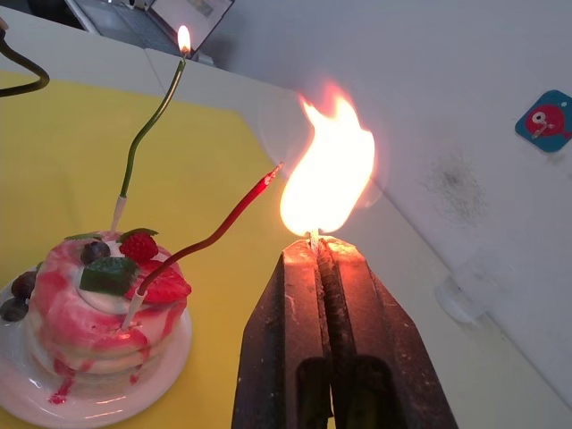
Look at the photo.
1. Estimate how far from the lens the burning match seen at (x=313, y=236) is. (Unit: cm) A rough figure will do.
10
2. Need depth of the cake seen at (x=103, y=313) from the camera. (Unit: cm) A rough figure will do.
18
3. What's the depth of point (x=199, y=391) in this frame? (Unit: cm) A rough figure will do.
24
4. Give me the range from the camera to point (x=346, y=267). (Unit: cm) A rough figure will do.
8
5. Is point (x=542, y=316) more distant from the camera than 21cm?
yes
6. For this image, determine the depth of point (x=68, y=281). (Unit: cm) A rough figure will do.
18
